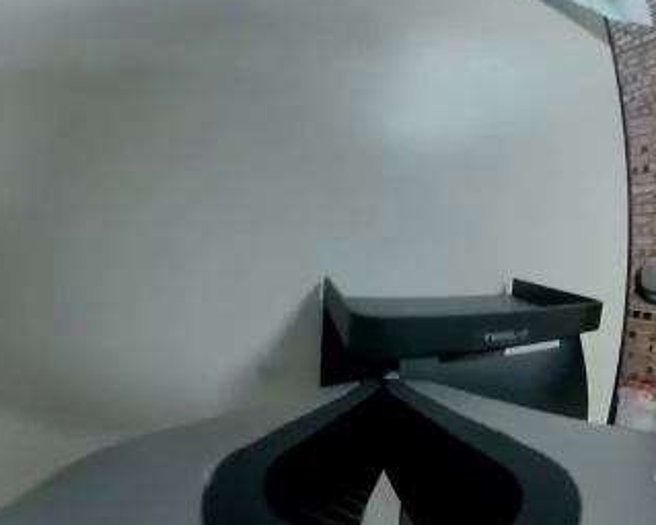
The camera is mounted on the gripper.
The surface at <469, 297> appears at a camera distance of 0.247 meters.
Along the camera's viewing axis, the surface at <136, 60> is 0.204 meters out.
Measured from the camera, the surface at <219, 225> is 0.222 meters away.
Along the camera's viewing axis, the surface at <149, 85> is 0.207 meters out.
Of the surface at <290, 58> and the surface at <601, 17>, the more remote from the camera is the surface at <601, 17>.
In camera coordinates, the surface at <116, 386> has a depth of 0.215 meters.
